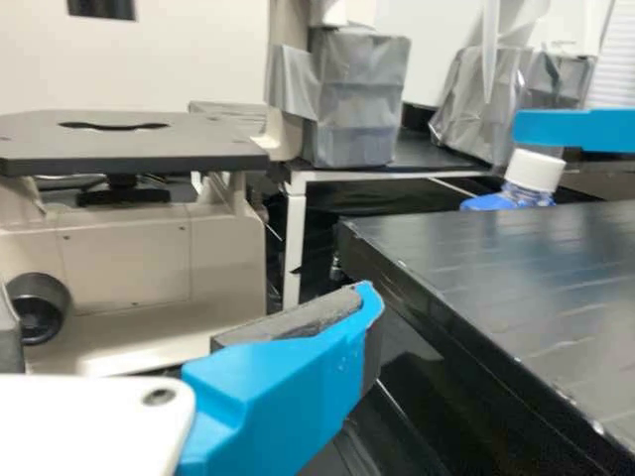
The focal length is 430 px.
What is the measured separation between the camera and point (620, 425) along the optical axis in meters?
0.124

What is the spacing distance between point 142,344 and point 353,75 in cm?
27.5

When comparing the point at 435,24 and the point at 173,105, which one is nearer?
the point at 435,24

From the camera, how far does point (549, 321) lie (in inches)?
6.90

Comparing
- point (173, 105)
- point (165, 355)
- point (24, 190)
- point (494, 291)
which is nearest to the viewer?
point (494, 291)

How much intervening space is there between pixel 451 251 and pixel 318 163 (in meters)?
0.171

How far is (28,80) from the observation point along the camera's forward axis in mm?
834

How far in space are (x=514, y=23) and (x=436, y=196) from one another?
0.343 m

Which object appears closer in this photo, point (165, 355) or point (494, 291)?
point (494, 291)

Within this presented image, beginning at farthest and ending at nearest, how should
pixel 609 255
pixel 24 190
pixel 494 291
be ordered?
pixel 24 190 > pixel 609 255 > pixel 494 291

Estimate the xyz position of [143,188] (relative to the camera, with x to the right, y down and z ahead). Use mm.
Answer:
(-141, -40, 354)

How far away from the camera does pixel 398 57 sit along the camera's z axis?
14.39 inches

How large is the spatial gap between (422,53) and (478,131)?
0.699 ft

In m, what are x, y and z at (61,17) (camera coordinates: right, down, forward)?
(-0.477, -0.412, 0.813)

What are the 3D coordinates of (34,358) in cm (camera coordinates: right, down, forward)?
(-20.3, 8.6, 31.4)

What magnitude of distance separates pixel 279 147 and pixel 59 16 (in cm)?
71.4

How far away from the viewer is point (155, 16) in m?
0.856

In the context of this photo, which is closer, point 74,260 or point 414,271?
point 414,271

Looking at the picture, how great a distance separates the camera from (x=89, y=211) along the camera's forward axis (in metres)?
0.329

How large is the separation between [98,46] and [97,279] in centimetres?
71.2

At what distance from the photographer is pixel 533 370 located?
5.70 inches

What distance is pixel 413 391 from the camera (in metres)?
0.265

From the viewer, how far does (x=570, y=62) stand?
420 millimetres
